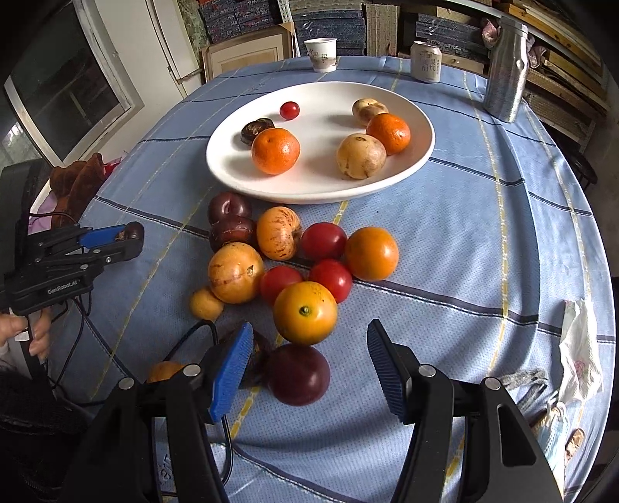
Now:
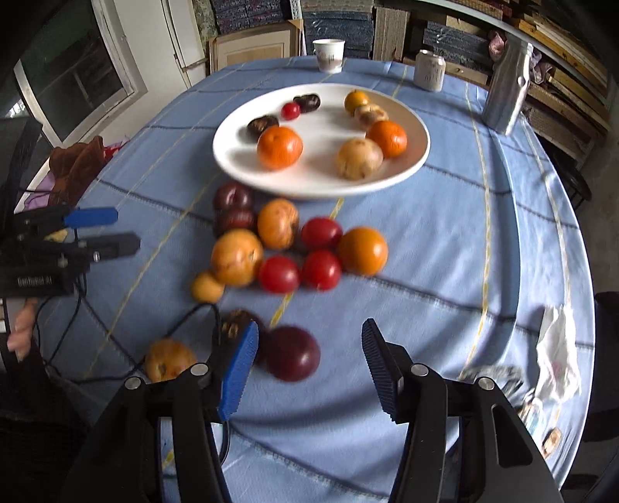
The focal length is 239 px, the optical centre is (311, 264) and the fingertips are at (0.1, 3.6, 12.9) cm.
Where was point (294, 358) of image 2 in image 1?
[302, 379]
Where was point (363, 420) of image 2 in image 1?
[380, 441]
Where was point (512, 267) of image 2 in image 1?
[531, 262]
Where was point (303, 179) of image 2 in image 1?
[303, 182]
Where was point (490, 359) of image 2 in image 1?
[513, 365]
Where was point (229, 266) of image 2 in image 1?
[226, 282]
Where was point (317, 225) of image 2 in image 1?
[321, 231]
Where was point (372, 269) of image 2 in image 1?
[382, 272]
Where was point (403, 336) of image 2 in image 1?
[420, 346]
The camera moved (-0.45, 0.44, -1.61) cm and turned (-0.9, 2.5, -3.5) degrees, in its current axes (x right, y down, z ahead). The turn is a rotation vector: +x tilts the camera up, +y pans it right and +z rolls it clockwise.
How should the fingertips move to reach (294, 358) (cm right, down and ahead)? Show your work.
Same point in image 1: (302, 379)
Lens distortion: too large to triangulate
Depth ≈ 13.4 cm
Right of the camera ≈ -1.0 cm
Down from the camera ≈ 5.6 cm
Offset = (right, down, depth) − fingertips = (-1.0, 5.6, 13.4) − (0.1, 3.6, 12.9) = (-1.1, 2.0, 0.5) cm
Would closing now pinch that exact spot? no
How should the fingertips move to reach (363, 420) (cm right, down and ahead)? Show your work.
Same point in image 1: (380, 441)
Lens distortion: too large to triangulate
Depth ≈ 13.5 cm
Right of the camera ≈ 3.6 cm
Down from the camera ≈ 10.7 cm
Offset = (right, down, depth) − fingertips = (3.6, 10.7, 13.5) − (0.1, 3.6, 12.9) = (3.5, 7.1, 0.6) cm
Would closing now pinch that exact spot? no
